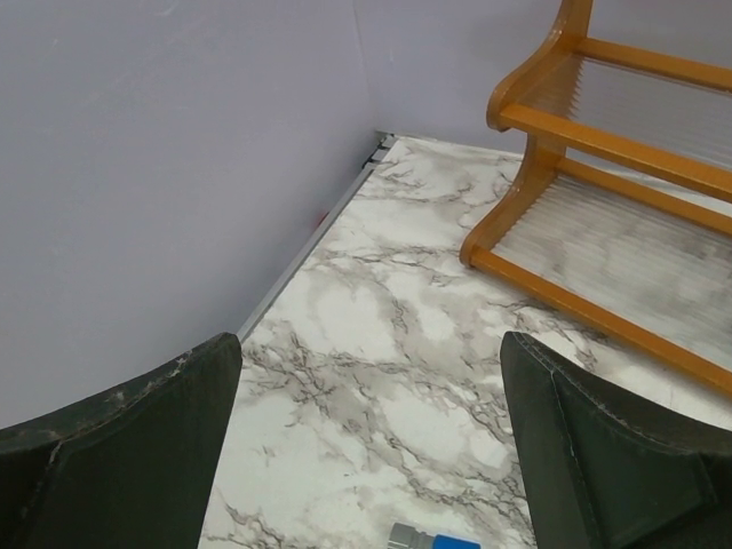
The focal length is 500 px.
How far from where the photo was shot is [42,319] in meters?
0.35

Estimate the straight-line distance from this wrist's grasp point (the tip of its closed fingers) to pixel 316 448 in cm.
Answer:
28.4

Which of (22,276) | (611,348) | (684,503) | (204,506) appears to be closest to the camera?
(684,503)

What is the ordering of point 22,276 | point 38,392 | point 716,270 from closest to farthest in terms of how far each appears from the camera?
point 22,276 → point 38,392 → point 716,270

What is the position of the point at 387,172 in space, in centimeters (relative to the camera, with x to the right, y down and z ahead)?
(2.7, -12.6, 61.4)

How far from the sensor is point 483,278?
48.4cm

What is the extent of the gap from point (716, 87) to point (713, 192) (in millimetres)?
125

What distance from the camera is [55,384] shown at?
0.37m

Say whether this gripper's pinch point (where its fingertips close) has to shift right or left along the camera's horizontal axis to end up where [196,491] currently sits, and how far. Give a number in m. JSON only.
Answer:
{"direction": "left", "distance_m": 0.041}

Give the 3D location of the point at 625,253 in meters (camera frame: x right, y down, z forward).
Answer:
(0.256, -0.021, 0.473)

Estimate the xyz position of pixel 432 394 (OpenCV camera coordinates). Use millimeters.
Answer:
(57, 101, 415)

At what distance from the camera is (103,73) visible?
34.5 centimetres

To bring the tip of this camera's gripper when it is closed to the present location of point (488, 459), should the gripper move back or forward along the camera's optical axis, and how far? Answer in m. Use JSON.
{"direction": "forward", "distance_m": 0.223}

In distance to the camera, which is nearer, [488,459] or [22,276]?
[22,276]

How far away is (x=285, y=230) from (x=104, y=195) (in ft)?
0.73

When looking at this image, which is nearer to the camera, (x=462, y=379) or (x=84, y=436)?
(x=84, y=436)

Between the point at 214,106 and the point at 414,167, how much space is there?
261mm

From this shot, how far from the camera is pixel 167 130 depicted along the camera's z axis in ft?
1.31

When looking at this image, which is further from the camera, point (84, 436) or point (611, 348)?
point (611, 348)

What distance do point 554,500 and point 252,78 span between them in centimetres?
45.2

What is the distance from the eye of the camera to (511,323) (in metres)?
0.45

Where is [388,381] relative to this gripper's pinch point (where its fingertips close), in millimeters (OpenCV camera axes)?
(18, 73, 281)

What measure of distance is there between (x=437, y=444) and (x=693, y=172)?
26.9 cm

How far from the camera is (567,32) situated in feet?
1.36

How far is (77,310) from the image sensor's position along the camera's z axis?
1.221 feet

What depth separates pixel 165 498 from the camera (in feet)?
0.33
